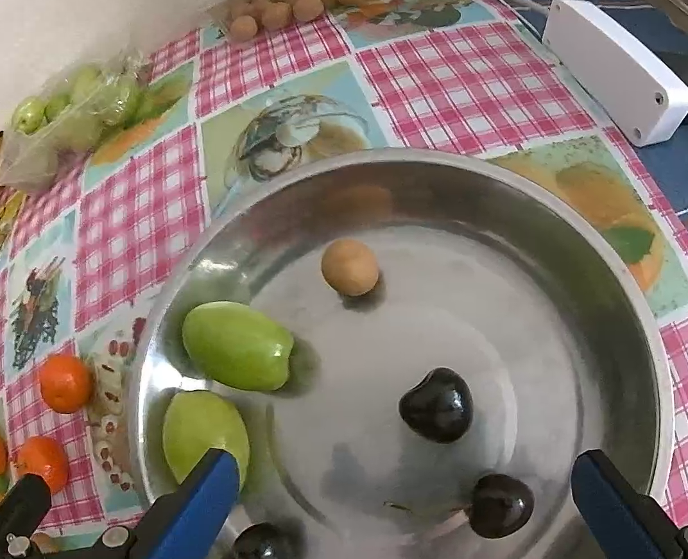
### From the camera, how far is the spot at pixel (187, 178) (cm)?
24.4 centimetres

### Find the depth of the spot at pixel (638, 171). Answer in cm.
17.4 centimetres

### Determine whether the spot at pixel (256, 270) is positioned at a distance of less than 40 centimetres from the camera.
Yes

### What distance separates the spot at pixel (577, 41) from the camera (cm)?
18.9 centimetres

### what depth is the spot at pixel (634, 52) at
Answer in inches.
6.1 inches

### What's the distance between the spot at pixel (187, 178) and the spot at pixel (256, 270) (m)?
0.103 metres

